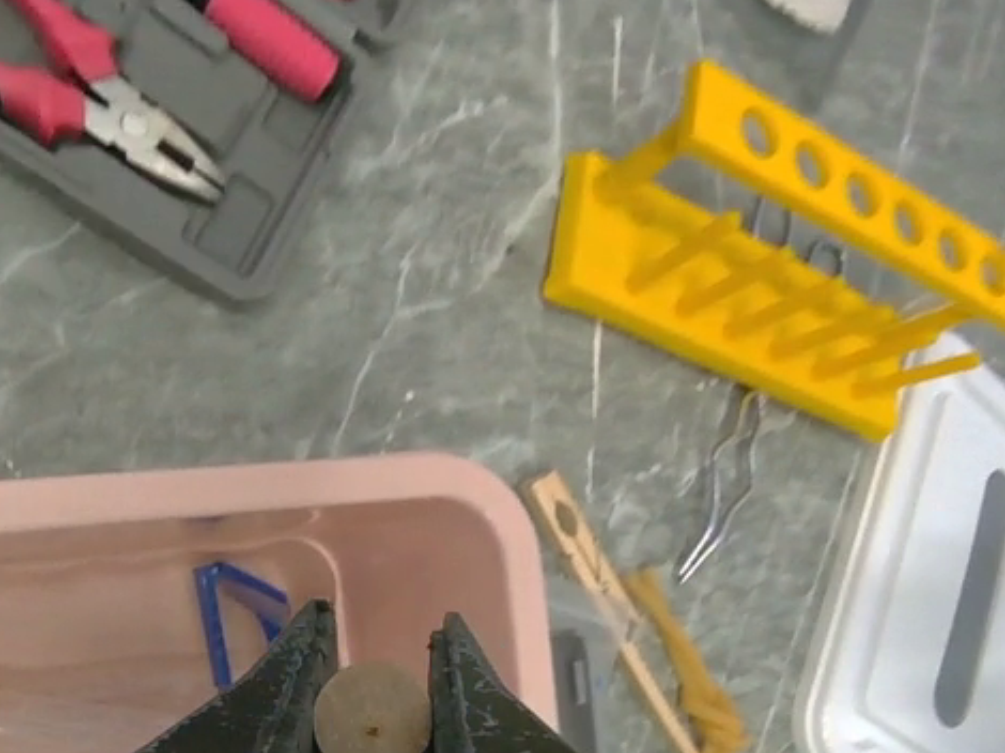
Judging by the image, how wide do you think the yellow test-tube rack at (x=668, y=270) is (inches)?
Just about 4.7 in.
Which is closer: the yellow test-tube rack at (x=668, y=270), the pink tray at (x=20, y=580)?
The pink tray.
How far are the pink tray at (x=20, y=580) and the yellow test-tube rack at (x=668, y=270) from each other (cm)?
roughly 30.0 cm
